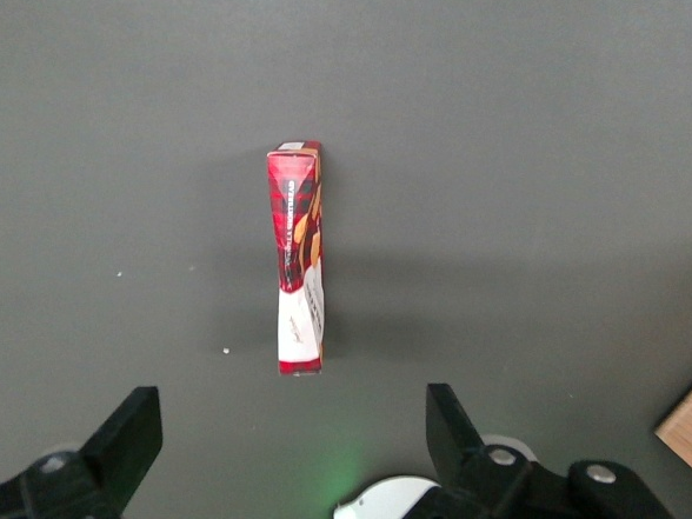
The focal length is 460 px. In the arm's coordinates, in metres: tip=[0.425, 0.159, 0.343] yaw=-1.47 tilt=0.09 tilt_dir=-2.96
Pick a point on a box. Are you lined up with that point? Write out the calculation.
Box: pixel (299, 258)
Going straight down, the gripper lands at: (305, 230)
Offset right in the picture ≈ -0.007 m
Offset up in the picture ≈ -0.028 m
Picture right, in the arm's axes = (cos(yaw), sin(yaw)) = (cos(-1.47), sin(-1.47)) = (0.101, -0.995)
Picture up, in the arm's axes = (-sin(yaw), cos(yaw)) = (0.995, 0.101)
Move = offset right × picture right + offset up × picture up = -0.007 × (0.101, -0.995) + (-0.028) × (0.995, 0.101) = (-0.029, 0.004) m
Target = tip + move = (0.425, 0.159) + (-0.029, 0.004) = (0.396, 0.163) m
Distance to move = √((-0.029)² + 0.004²) = 0.029 m
Lined up (within 0.02 m)? 0.029 ≥ 0.02, so no
